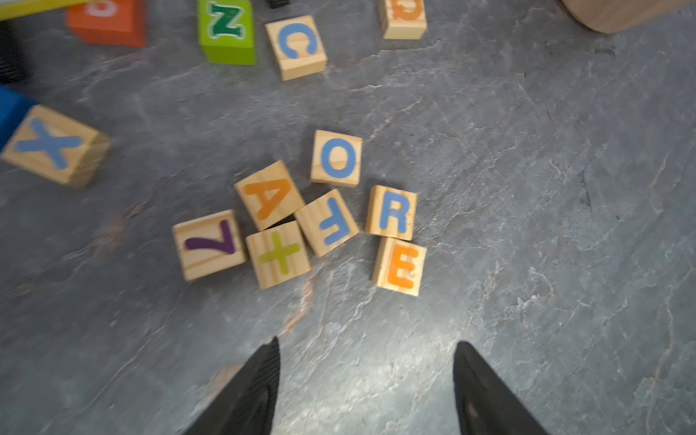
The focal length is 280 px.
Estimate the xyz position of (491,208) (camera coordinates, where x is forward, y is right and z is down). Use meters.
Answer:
(0.211, 0.110, -0.007)

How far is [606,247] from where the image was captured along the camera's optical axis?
0.763 ft

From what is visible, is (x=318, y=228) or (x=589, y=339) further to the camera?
(x=589, y=339)

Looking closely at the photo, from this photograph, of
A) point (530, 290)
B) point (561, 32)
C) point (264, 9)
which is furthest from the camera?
point (561, 32)

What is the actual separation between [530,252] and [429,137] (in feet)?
0.383

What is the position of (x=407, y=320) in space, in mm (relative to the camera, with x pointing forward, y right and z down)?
(192, 41, 65)

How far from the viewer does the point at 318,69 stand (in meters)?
0.184

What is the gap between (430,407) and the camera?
0.630 feet

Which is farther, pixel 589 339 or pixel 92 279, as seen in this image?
pixel 589 339

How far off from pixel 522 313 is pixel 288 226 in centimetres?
18.4

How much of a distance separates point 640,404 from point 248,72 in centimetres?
38.8

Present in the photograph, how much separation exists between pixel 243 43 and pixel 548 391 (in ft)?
1.010

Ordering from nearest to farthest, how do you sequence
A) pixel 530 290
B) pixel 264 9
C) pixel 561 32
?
pixel 264 9
pixel 530 290
pixel 561 32

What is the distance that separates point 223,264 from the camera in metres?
0.157

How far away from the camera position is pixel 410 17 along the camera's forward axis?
19.0cm

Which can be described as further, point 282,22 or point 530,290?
point 530,290

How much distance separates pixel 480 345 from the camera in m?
0.202

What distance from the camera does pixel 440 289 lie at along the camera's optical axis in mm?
199

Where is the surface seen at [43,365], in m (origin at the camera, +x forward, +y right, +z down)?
(0.151, -0.154, 0.070)

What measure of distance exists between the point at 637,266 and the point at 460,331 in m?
0.183

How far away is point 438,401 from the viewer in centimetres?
19.3

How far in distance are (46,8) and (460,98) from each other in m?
0.252

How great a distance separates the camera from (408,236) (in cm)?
18.1
